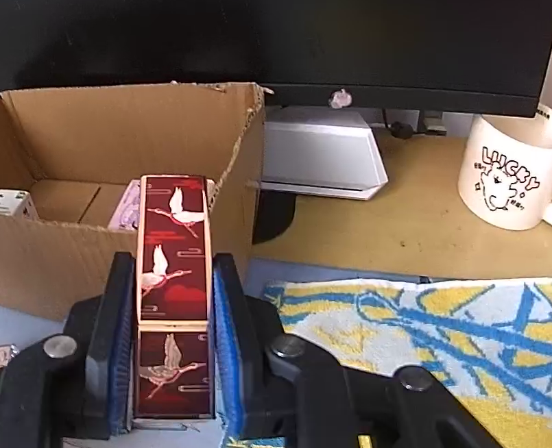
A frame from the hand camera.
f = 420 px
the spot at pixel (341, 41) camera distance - 0.27 metres
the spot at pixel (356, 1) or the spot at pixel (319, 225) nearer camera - the spot at pixel (356, 1)
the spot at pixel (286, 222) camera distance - 0.34 metres
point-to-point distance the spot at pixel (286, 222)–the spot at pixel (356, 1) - 0.18 metres
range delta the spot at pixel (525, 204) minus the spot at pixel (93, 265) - 0.11 metres
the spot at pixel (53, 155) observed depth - 0.35 metres
